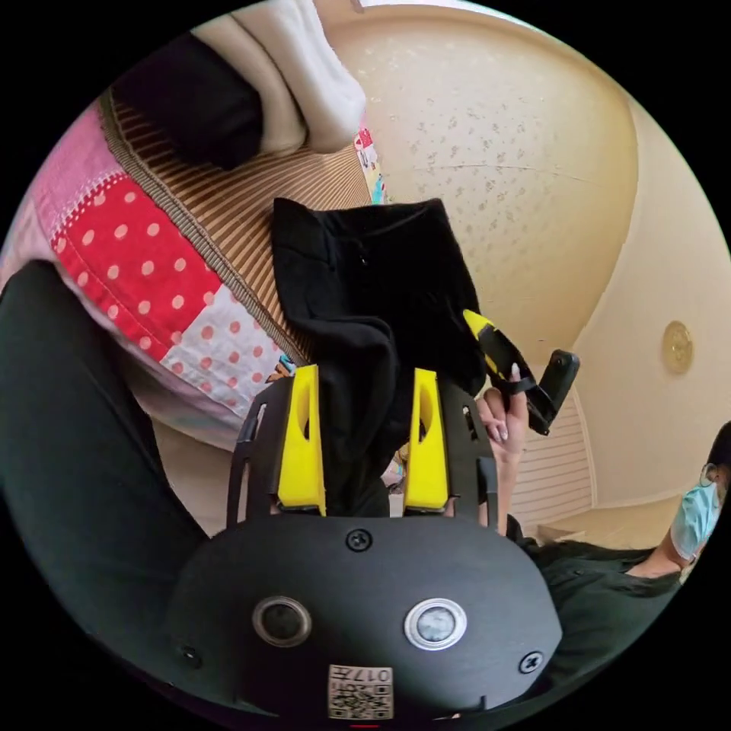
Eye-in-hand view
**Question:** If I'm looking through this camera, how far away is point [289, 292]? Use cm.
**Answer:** About 24.9 cm from the camera.

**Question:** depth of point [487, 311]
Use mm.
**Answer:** About 2464 mm from the camera.

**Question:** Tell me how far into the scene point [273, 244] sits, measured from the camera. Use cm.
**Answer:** About 23.0 cm from the camera.

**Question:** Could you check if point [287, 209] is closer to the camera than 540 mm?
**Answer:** yes

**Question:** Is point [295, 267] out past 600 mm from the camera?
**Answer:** no

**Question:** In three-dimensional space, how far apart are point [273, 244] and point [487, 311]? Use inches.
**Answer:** The distance is about 111.6 in.

